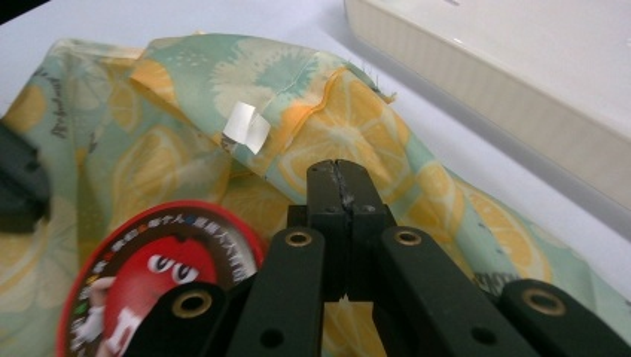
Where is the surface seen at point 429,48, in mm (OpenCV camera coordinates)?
(65, -74, 184)

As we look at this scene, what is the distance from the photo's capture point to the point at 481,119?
18.7cm

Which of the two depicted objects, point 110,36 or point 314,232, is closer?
point 314,232

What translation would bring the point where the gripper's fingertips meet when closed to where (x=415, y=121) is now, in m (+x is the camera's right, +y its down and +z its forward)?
(0.052, -0.041, 0.083)

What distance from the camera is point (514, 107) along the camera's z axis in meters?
0.162

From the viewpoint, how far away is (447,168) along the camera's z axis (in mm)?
169

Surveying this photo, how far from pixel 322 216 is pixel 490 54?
19.3 cm

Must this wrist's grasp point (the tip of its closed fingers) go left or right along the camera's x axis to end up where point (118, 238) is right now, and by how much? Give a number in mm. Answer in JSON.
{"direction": "left", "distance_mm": 73}

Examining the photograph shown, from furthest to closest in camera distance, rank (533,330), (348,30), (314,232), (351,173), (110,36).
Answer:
1. (110,36)
2. (348,30)
3. (351,173)
4. (314,232)
5. (533,330)

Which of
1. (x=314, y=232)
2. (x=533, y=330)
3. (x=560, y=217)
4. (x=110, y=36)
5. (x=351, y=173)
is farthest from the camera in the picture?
(x=110, y=36)

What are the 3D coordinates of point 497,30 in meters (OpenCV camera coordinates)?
(0.124, -0.100, 0.217)

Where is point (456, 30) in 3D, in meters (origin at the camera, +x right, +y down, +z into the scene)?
(0.098, -0.103, 0.224)

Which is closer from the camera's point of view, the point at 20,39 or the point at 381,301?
the point at 381,301

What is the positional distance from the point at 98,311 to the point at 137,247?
2.0cm

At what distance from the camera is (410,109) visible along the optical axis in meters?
0.200

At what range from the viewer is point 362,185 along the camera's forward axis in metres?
0.092

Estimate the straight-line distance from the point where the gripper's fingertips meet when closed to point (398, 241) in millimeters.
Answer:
43

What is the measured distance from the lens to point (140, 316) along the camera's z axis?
89mm

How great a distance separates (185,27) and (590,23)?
303 millimetres

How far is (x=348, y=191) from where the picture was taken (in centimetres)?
8.8

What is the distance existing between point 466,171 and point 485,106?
0.126 ft

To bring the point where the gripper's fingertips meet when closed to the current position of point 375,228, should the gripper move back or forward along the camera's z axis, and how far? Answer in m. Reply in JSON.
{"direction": "back", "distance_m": 0.034}

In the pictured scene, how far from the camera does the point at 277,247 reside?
0.224 feet

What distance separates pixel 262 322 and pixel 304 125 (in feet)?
0.322

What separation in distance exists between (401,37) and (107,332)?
7.92 inches

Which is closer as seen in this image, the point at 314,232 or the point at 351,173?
the point at 314,232

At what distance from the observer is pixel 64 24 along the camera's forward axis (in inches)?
12.59
